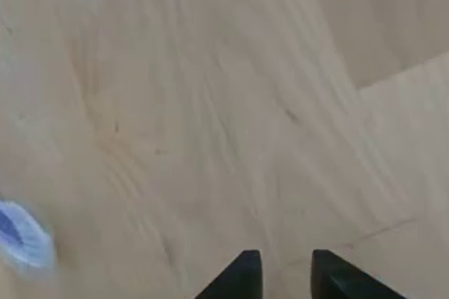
the toothbrush located at (13, 230) forward separation from fingertips along the gripper's axis:
53 mm.
the toothbrush located at (13, 230) left-right offset from the jaws:
Left 95 mm.
